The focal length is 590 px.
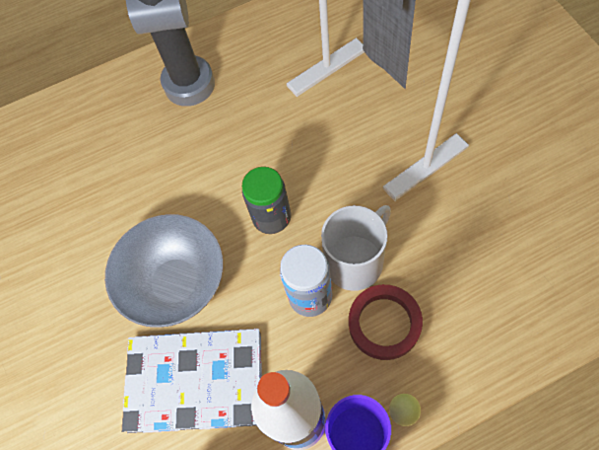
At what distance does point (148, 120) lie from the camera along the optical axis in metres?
1.05

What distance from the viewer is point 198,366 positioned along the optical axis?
2.769 feet

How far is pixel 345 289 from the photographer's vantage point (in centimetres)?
89.7

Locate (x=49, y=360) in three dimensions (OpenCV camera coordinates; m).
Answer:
(-0.376, 0.204, 0.890)

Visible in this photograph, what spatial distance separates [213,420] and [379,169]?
0.47 meters

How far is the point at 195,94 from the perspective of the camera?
1032mm

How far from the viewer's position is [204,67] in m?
1.05

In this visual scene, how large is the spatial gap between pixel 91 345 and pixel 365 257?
439mm

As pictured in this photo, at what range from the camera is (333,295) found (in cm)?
89.4

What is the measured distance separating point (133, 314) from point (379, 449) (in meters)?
0.40

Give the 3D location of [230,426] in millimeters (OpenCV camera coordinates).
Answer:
(-98, 284, 827)

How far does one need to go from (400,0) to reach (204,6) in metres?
1.46

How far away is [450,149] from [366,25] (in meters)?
0.25

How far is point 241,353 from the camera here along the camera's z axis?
33.32 inches

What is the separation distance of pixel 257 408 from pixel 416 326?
0.30 meters

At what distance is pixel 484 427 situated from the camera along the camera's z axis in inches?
55.08

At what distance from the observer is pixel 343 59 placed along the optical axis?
1061 millimetres

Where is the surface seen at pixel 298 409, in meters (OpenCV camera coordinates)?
(-0.001, 0.192, 0.612)
